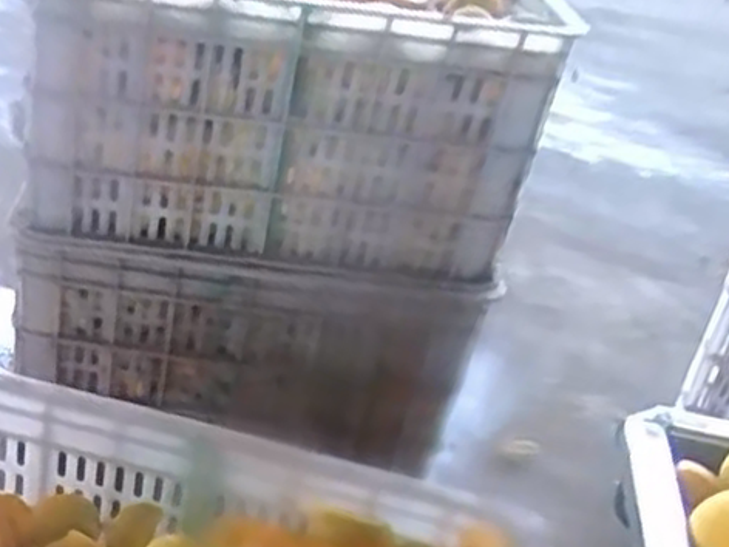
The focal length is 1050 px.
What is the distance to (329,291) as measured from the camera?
1.12 m

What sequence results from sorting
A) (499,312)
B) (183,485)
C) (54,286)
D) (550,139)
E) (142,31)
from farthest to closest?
(550,139), (499,312), (54,286), (142,31), (183,485)

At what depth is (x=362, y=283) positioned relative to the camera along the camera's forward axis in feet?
3.72

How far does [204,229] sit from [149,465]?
336 millimetres

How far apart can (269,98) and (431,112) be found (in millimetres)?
160

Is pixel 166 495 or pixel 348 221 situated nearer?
pixel 166 495

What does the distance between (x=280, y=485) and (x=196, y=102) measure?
417mm

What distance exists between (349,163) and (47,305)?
355 mm

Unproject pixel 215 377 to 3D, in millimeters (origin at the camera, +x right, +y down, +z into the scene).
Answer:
(-166, 116, 1158)

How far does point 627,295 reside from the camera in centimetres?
198.6

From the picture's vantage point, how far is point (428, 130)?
3.609 ft

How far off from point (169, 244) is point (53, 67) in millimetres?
213

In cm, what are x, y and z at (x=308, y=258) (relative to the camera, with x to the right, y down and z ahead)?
(-6.0, -1.5, 110.7)

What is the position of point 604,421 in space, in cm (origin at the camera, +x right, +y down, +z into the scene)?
(32.5, 20.7, 151.8)

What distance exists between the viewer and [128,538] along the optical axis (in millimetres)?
865

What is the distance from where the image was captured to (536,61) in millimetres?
1055

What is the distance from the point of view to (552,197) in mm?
2363

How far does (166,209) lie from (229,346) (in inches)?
6.61

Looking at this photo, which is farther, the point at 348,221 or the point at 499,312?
the point at 499,312

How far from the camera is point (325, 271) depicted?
111.5 centimetres

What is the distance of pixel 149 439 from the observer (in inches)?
32.65

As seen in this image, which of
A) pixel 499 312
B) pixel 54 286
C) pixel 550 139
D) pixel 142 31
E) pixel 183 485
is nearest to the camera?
pixel 183 485

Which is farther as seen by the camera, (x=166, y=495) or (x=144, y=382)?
(x=144, y=382)
